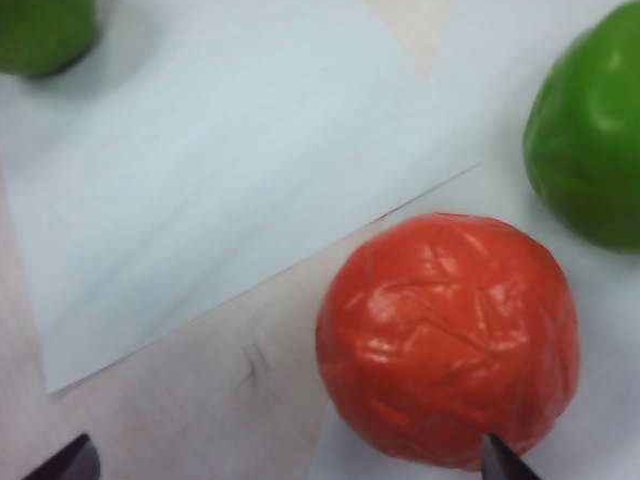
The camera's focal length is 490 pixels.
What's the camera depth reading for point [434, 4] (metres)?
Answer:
0.245 m
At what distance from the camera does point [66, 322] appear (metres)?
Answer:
0.228 m
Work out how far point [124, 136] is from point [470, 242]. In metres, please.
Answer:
0.198 m
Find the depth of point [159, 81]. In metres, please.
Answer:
0.268 m
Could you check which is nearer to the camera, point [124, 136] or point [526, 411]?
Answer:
Point [526, 411]
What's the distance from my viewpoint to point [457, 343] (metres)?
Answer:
0.118 m
